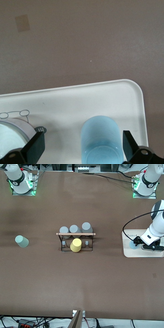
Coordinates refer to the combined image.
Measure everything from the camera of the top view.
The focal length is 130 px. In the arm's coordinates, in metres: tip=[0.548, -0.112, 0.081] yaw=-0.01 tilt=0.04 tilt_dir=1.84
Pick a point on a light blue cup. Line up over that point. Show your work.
Light blue cup: at (101, 138)
Going straight down, the gripper lands at: (87, 113)
Gap right in the picture: about 0.021 m
Gap up in the picture: about -0.009 m
Picture right, in the arm's axes = (cos(yaw), sin(yaw)) = (cos(-0.01), sin(-0.01)) = (1.000, -0.010)
Picture up, in the arm's axes = (-sin(yaw), cos(yaw)) = (0.010, 1.000)
Move = gap right * picture right + gap up * picture up = 0.021 * (1.000, -0.010) + (-0.009) * (0.010, 1.000) = (0.021, -0.009) m
New position = tip + move = (0.548, -0.112) + (0.021, -0.009) = (0.569, -0.121) m
Length of the move = sqrt(0.021^2 + (-0.009)^2) = 0.023 m
Lined up before the move (within 0.02 m)? 0.023 >= 0.02, so no
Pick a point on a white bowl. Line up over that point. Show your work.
White bowl: at (2, 138)
Going straight down, the gripper lands at: (87, 113)
Gap right in the picture: about -0.153 m
Gap up in the picture: about -0.039 m
Picture right, in the arm's axes = (cos(yaw), sin(yaw)) = (cos(-0.01), sin(-0.01)) = (1.000, -0.010)
Picture up, in the arm's axes = (-sin(yaw), cos(yaw)) = (0.010, 1.000)
Move = gap right * picture right + gap up * picture up = -0.153 * (1.000, -0.010) + (-0.039) * (0.010, 1.000) = (-0.153, -0.037) m
New position = tip + move = (0.548, -0.112) + (-0.153, -0.037) = (0.395, -0.149) m
Length of the move = sqrt((-0.153)^2 + (-0.037)^2) = 0.157 m
Lined up before the move (within 0.02 m)? 0.157 >= 0.02, so no
